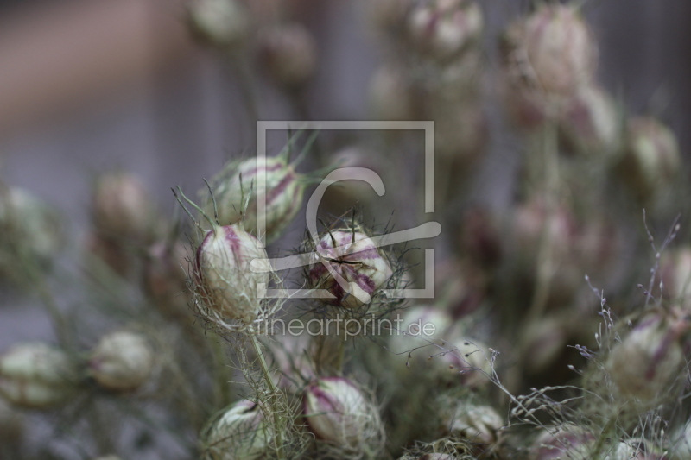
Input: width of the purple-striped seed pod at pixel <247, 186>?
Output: 0.8 inches
